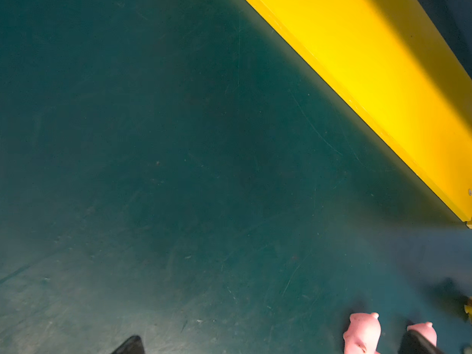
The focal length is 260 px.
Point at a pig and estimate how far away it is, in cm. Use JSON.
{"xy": [363, 334], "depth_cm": 24.5}
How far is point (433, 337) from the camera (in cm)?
29.0
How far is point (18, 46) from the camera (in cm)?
15.9
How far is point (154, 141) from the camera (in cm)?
19.1
